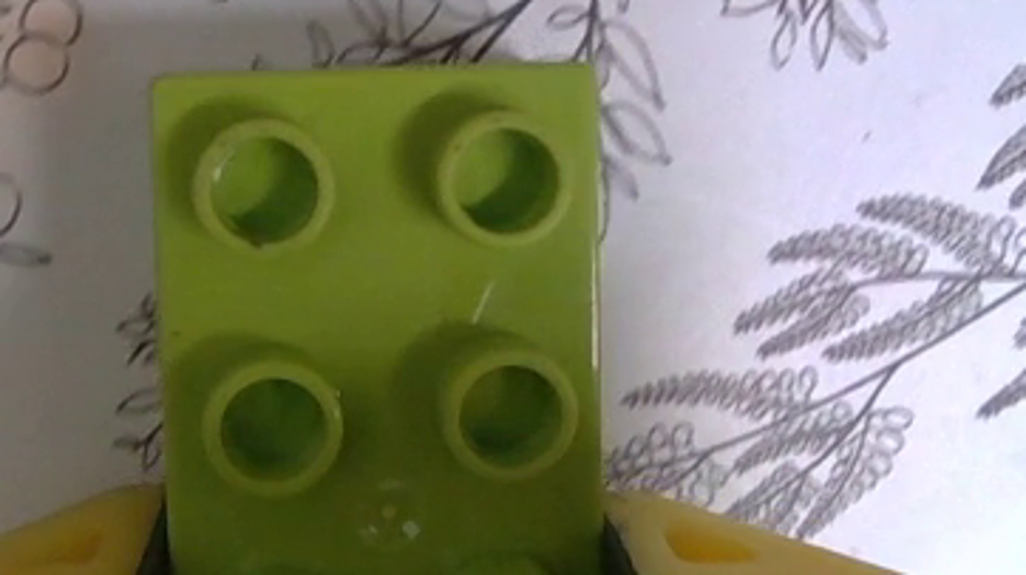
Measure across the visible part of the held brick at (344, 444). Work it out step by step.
Real span ≈ 3.1 cm
Opposite edges: (169, 447), (599, 441)
Span in pixels = √((599 − 169)² + (447 − 441)²) = 430 px
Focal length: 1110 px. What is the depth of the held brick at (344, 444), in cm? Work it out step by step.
Depth = focal length × real span ÷ span in pixels = 1110 × 3.1 ÷ 430 = 8.0 cm
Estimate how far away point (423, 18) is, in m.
0.096
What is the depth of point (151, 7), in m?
0.094
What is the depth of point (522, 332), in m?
0.079
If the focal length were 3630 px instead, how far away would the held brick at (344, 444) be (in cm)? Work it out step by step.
Depth = focal length × real span ÷ span in pixels = 3630 × 3.1 ÷ 430 = 26.2 cm
